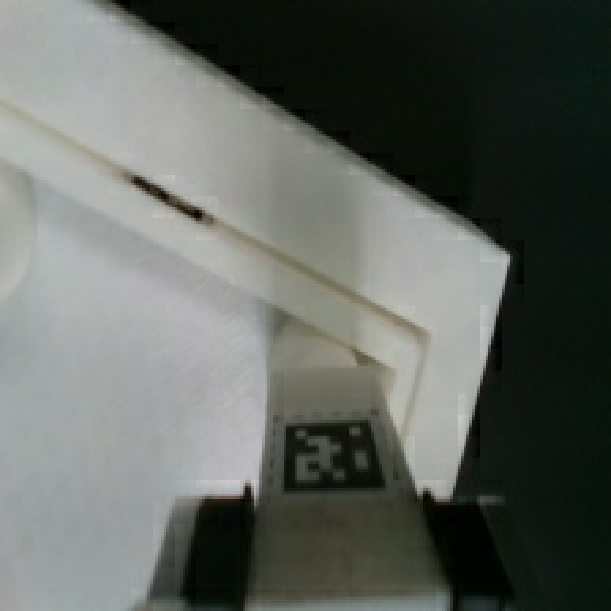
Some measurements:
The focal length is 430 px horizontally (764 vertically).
sensor-to-pixel [295, 238] distance (centimeters) = 12.6
pixel [195, 91] observed depth (centimeters) = 11.6
distance camera to pixel [159, 440] (centimeters) = 15.8
pixel [222, 470]/pixel [399, 195] farther from lens = pixel [222, 470]
pixel [372, 287] observed depth (centimeters) = 13.1
estimated depth of pixel [350, 47] (centimeters) = 14.3
